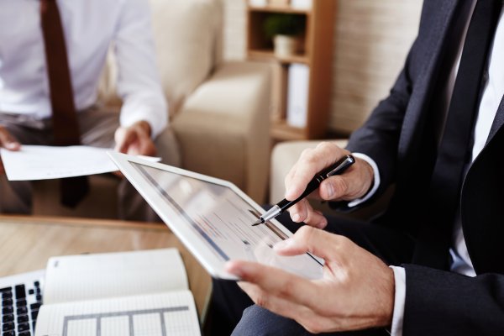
How long is the tablet computer at [212, 217] in actual size (meters)? No need to be exact. Number only.
=> 0.24
Looking at this photo, what's the depth of the tablet computer at [212, 217] (meters)? No need to be exact. Number only.
=> 0.78
What's the distance to the black stylus pen at [309, 188] from the camera position (meters)? No need to be exact. Number only.
=> 0.83
Range to the white shirt cuff at [375, 181] (meters)? No need to be exact. Number only.
=> 0.95
How far from the black stylus pen at [309, 188] is the tablet computer at [212, 217] (meters)? No need to be exact. Number only.
=> 0.12
